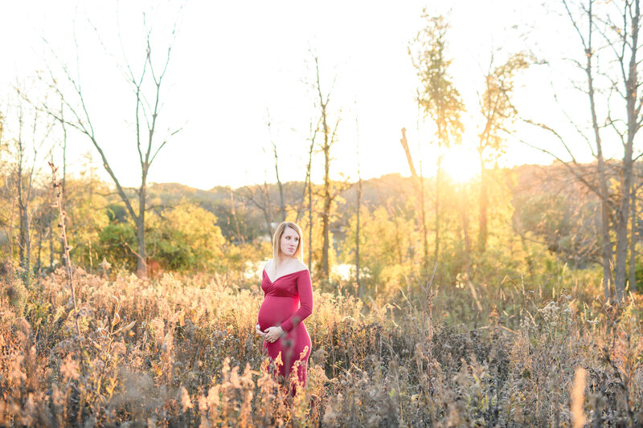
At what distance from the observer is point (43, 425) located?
6.72 feet

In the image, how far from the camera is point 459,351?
495 cm

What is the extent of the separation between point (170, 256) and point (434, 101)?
569 inches

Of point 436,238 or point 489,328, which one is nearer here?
point 489,328

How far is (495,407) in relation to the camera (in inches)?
99.3

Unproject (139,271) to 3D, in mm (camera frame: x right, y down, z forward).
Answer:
(-4969, 1580, 11430)

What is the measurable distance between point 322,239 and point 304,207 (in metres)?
3.24

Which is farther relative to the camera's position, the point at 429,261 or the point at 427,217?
the point at 427,217

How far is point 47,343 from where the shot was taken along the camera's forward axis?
13.8 ft

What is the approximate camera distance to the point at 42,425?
2.06 m

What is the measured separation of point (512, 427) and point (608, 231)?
7.18 metres

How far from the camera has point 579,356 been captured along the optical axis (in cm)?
388

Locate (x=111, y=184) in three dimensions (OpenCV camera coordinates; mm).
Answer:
(-10721, -1517, 21359)

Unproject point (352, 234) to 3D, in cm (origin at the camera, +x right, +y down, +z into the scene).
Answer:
(144, 97, 1942)

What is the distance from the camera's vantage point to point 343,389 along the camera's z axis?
3203 millimetres

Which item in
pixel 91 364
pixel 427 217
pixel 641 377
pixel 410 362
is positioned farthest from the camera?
pixel 427 217

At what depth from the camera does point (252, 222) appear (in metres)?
31.6

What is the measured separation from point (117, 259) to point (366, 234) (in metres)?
11.8

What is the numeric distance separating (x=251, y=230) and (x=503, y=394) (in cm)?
3341

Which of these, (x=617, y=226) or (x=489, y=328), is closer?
(x=489, y=328)

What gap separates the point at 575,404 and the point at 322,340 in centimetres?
322

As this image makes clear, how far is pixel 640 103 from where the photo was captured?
707cm

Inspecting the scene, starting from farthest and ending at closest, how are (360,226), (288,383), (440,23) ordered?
(360,226) > (440,23) > (288,383)
